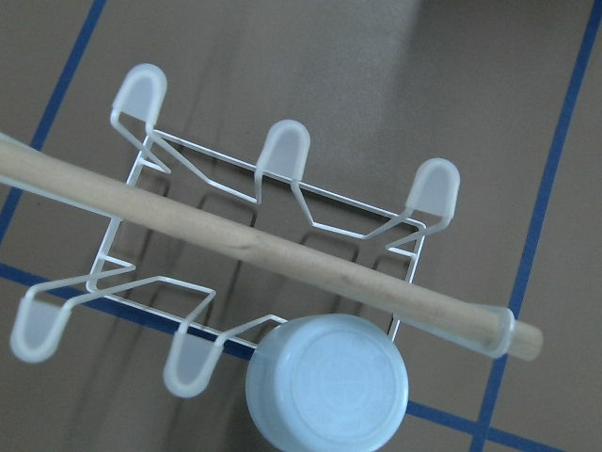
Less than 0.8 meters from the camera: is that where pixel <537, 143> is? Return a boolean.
true

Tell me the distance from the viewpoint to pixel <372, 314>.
0.339 meters

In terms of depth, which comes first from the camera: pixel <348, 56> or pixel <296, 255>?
pixel <296, 255>

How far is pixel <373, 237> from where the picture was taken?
0.345 meters

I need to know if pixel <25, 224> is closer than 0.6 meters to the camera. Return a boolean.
true

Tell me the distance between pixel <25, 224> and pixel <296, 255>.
0.271 meters

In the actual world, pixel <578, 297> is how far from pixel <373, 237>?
0.170 meters

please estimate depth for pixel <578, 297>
0.346 meters

